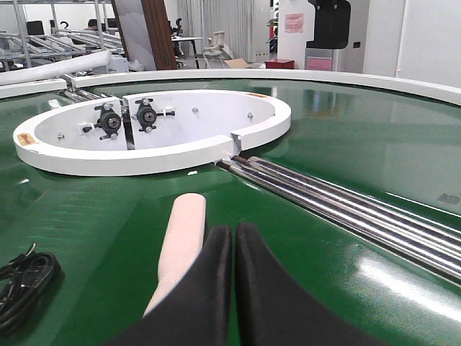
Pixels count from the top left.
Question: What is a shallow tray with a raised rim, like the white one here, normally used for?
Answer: It is normally used for holding small items together so they don't roll away.

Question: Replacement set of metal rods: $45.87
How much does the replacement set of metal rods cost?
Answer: $45.87

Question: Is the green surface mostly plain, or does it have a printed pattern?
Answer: The green surface is mostly plain, with some shiny reflections.

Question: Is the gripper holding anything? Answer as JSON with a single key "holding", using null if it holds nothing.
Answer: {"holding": null}

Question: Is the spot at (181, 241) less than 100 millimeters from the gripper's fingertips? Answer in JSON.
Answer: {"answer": false}

